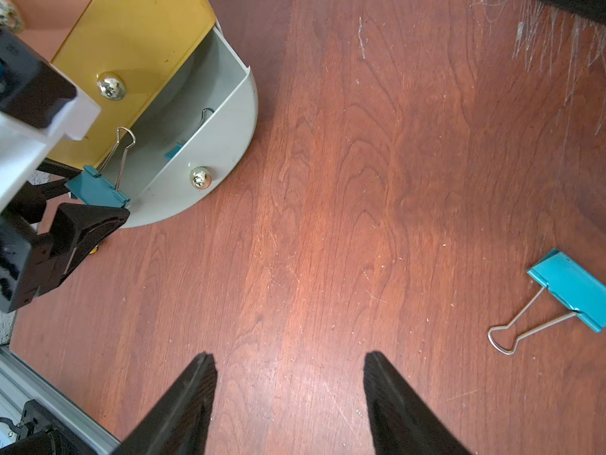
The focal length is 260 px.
Question: How far ahead of the fingertips is the teal binder clip near (591, 302), measured along the gripper's pointing direction? Give it in centimeters.
Answer: ~7.8 cm

Question: Side offset from my fingertips to the teal binder clip near (591, 302)? Give it in centimeters.
Answer: right: 21.2 cm

